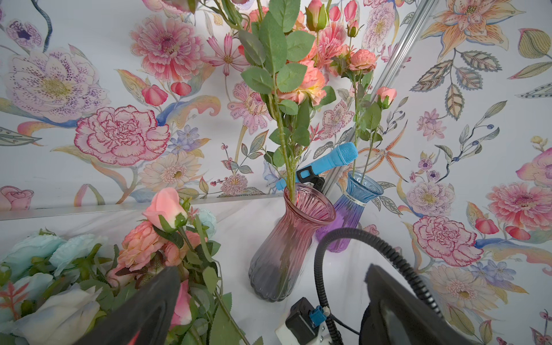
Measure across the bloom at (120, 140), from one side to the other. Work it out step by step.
Physical span ≈ 12.5 cm
Edge pixels: (117, 164), (127, 105)
Apparent span = √((127 − 117)² + (164 − 105)²) = 60 px
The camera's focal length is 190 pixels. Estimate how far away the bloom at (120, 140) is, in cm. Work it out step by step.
Depth = focal length × physical span ÷ apparent span = 190 × 12.5 ÷ 60 = 39.6 cm
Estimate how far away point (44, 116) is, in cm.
32.7
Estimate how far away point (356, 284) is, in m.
0.515
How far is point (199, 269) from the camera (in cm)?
29.9
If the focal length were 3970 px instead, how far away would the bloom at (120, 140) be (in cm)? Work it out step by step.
Depth = focal length × physical span ÷ apparent span = 3970 × 12.5 ÷ 60 = 827.1 cm
